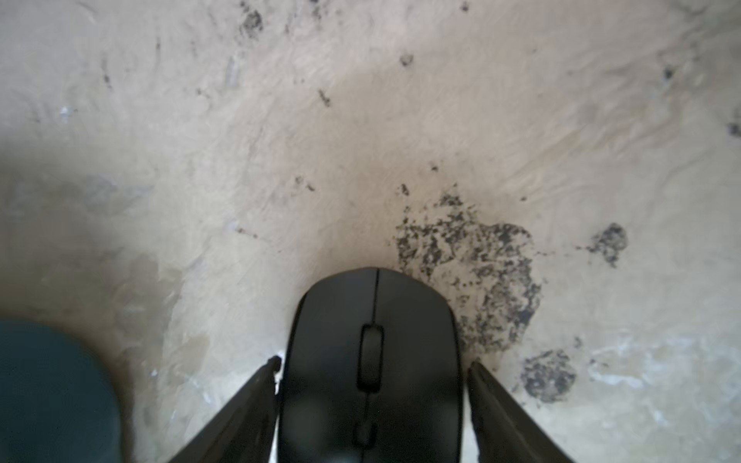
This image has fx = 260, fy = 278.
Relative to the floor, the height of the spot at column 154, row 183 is 0 millimeters.
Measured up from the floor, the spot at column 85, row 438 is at 17 millimeters.
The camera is 95 millimeters above the floor.
